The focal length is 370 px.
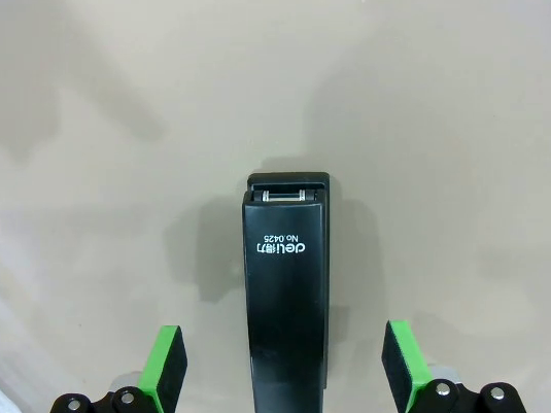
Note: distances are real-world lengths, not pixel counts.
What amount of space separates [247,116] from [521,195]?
12.3 centimetres

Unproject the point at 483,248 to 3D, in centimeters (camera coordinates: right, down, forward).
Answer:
(9.5, 1.8, 15.1)

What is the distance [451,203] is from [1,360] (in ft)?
1.116

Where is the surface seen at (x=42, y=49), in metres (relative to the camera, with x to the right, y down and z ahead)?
(-0.107, -0.074, 0.139)

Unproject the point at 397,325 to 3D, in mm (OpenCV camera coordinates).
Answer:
(43, 42, 124)

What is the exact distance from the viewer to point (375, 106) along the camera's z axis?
136 millimetres

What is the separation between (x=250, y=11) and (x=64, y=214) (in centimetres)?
13.1

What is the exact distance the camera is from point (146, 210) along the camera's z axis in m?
0.163

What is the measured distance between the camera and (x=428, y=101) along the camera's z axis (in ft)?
0.435

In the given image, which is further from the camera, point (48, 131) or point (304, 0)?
point (48, 131)

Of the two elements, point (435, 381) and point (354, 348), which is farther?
point (354, 348)

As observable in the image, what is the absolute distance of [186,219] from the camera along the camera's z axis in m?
0.162

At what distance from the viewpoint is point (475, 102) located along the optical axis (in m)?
0.130

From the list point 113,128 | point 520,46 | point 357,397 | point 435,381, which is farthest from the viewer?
point 357,397

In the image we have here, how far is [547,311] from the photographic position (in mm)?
159

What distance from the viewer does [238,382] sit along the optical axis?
0.647 ft

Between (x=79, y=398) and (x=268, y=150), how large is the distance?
0.110 m

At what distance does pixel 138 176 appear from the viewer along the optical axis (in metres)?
0.157

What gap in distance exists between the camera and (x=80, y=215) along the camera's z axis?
16.8cm

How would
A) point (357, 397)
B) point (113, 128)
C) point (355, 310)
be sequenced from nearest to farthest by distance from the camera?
1. point (113, 128)
2. point (355, 310)
3. point (357, 397)

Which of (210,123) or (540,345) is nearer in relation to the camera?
(210,123)

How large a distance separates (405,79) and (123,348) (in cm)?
20.4

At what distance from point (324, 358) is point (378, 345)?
0.062m
